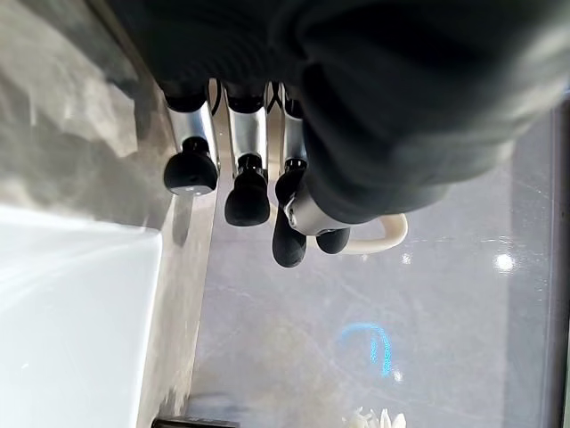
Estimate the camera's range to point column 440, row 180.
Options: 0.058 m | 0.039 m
0.058 m
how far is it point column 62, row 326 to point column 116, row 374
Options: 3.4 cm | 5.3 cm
5.3 cm
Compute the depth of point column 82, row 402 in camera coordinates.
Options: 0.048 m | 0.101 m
0.101 m
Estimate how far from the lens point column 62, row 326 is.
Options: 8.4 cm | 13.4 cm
8.4 cm
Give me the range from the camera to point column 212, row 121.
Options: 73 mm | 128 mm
128 mm
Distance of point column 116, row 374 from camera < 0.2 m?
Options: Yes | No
Yes
